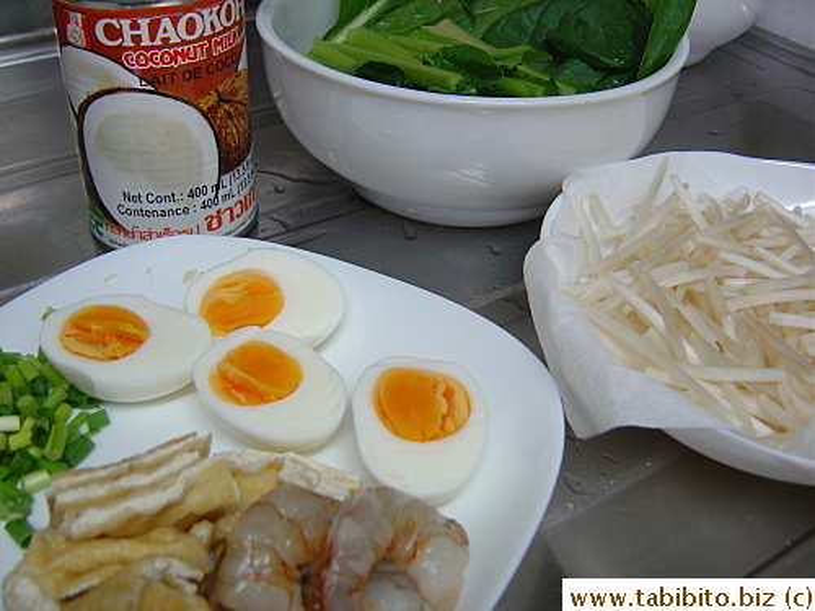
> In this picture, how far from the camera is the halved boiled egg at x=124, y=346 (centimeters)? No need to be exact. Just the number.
41
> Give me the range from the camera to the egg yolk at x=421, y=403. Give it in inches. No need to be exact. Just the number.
15
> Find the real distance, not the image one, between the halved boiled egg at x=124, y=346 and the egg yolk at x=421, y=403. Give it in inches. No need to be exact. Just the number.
4
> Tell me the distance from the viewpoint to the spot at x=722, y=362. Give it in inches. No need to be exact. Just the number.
16
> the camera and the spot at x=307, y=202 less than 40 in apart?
yes
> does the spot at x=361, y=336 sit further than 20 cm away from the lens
yes
